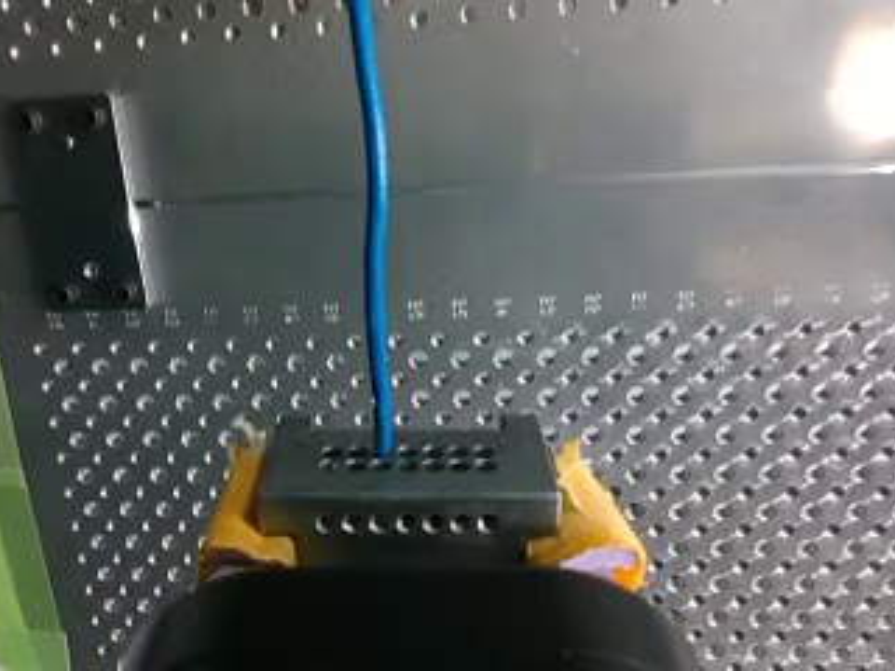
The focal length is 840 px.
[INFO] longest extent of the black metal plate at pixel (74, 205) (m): 0.096
